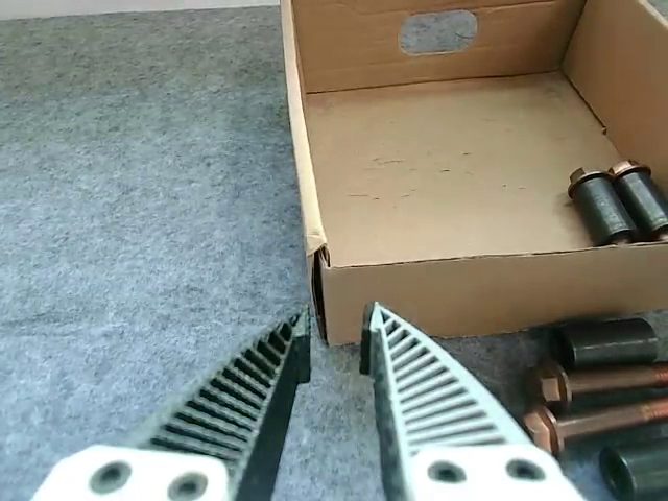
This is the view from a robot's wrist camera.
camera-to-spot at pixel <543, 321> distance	7.7 inches
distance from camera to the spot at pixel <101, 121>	11.7 inches
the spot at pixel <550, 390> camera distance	6.7 inches
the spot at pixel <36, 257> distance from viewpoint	9.2 inches
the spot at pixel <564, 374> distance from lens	6.7 inches
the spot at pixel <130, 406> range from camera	7.3 inches
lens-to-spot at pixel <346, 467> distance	6.7 inches
